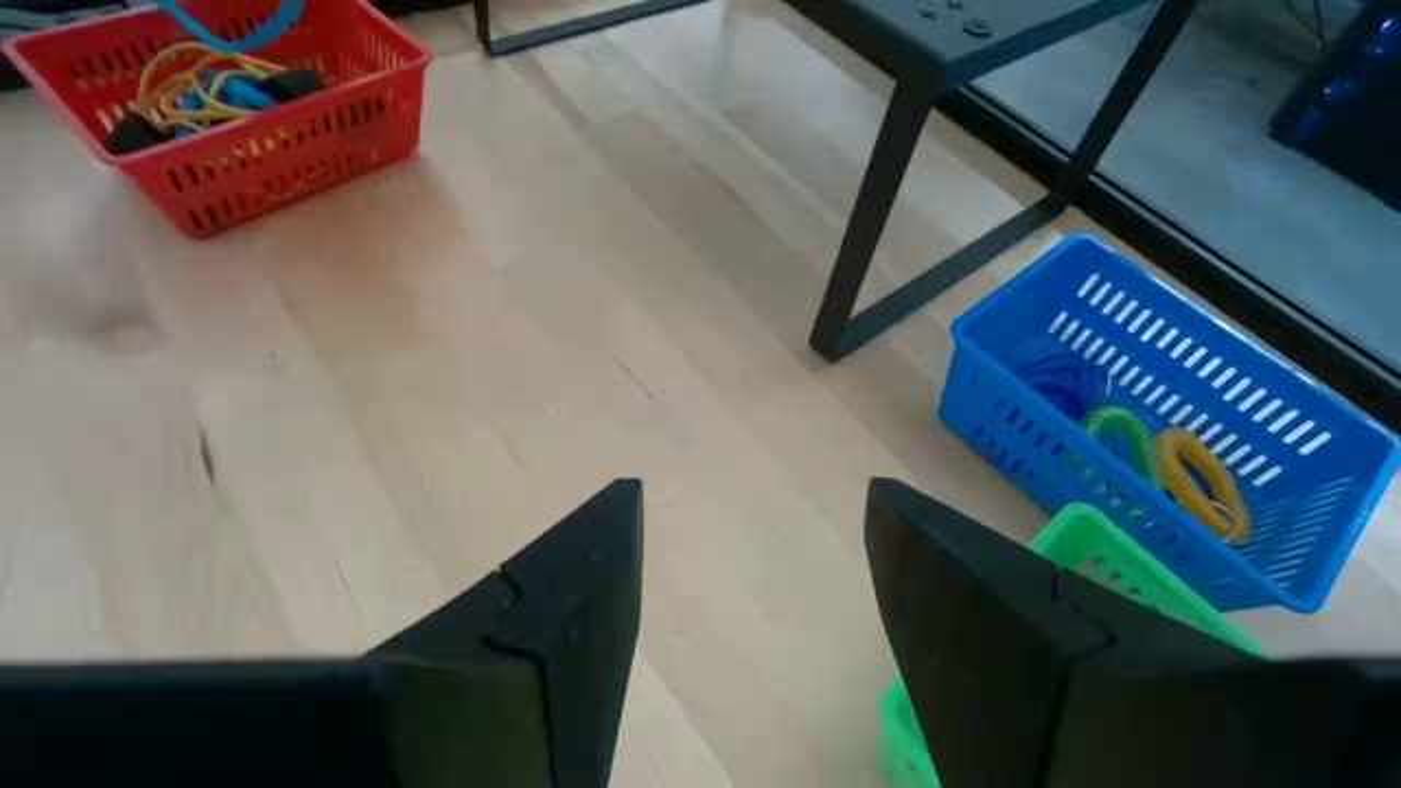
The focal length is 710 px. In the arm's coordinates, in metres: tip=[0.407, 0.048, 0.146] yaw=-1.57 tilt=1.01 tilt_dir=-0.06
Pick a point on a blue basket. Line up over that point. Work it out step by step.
Blue basket: at (1159, 427)
Spot straight below the gripper: (682, 737)
Gap right in the picture ~ 0.228 m
Gap up in the picture ~ 0.140 m
Picture right, in the arm's axes = (cos(yaw), sin(yaw)) = (cos(-1.57), sin(-1.57)) = (0.001, -1.000)
Picture up, in the arm's axes = (-sin(yaw), cos(yaw)) = (1.000, 0.001)
Move = gap right * picture right + gap up * picture up = 0.228 * (0.001, -1.000) + 0.140 * (1.000, 0.001) = (0.140, -0.228) m
Target = tip + move = (0.407, 0.048) + (0.140, -0.228) = (0.547, -0.180) m
Distance to move = sqrt(0.140**2 + (-0.228)**2) = 0.268 m
Lined up before the move (within 0.02 m)? 0.268 >= 0.02, so no
